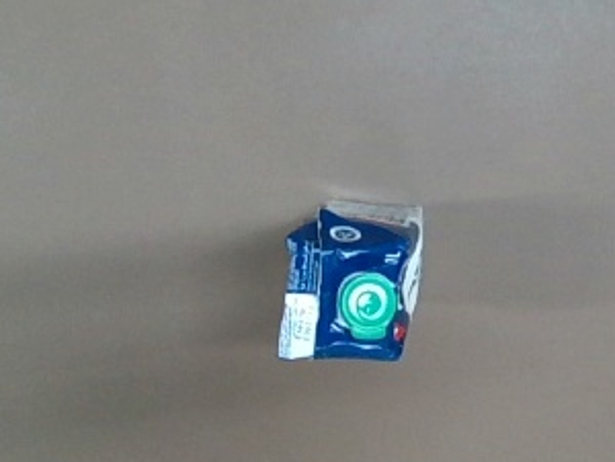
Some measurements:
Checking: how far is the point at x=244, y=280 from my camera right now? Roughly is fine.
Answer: 0.65 m, roughly.
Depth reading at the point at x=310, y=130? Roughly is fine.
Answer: 0.62 m or so.
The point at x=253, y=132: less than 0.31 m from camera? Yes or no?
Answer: No.
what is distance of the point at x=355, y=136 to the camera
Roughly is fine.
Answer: Somewhere near 0.62 m.
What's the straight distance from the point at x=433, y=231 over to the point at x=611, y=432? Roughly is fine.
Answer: ~0.22 m
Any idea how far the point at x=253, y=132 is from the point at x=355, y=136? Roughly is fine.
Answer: My estimate is 0.08 m.
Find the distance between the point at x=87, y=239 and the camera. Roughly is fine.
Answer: That's 0.66 m.
